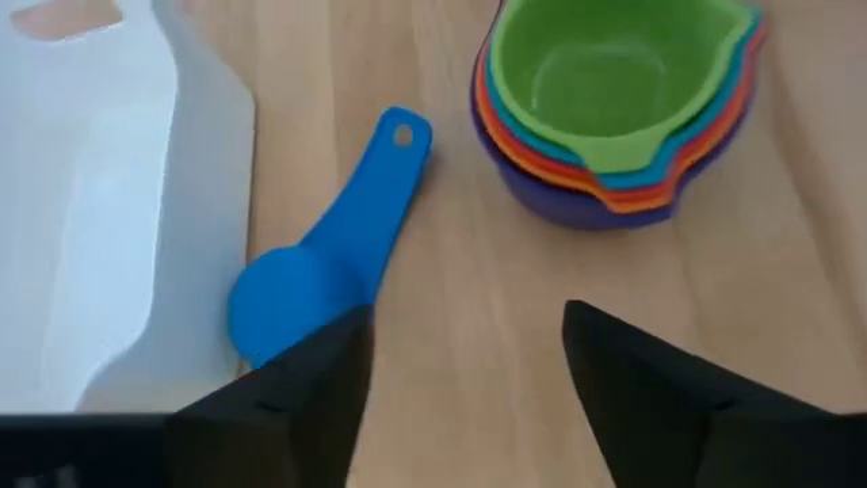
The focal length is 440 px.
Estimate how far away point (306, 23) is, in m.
0.249
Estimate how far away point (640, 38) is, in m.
0.146
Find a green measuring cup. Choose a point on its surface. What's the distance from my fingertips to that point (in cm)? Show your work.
Where the fingertips would meet: at (478, 324), depth: about 11.0 cm
Green measuring cup: at (610, 65), depth: about 15.3 cm
Ahead = object depth - fingertip depth = 15.3 - 11.0 = 4.3 cm
Right of the fingertips: about 5.0 cm
Down from the fingertips: about -8.3 cm
Straight-line distance = sqrt(ahead^2 + right^2 + down^2) = sqrt(4.3^2 + 5.0^2 + (-8.3)^2) = 10.6 cm
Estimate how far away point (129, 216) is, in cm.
24.5
